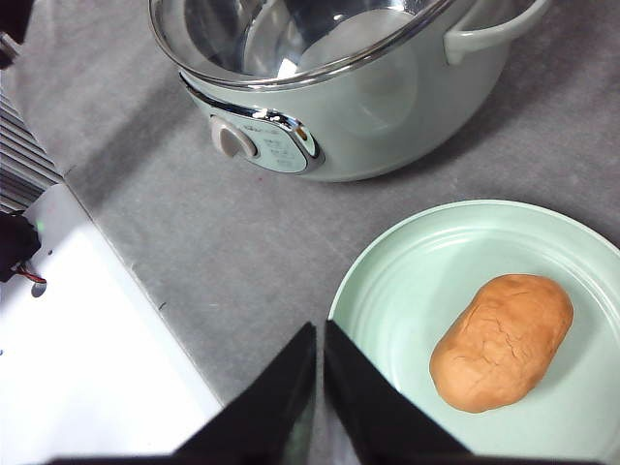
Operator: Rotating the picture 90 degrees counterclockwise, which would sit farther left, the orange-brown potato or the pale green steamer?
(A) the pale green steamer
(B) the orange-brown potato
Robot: A
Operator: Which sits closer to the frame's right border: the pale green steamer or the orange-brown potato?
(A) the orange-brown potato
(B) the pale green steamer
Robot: A
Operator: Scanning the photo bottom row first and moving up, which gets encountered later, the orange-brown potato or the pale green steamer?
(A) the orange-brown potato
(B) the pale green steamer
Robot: B
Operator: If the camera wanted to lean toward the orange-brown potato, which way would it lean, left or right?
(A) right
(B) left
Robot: A
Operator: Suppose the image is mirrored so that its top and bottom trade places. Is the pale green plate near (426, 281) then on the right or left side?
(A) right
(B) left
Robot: A
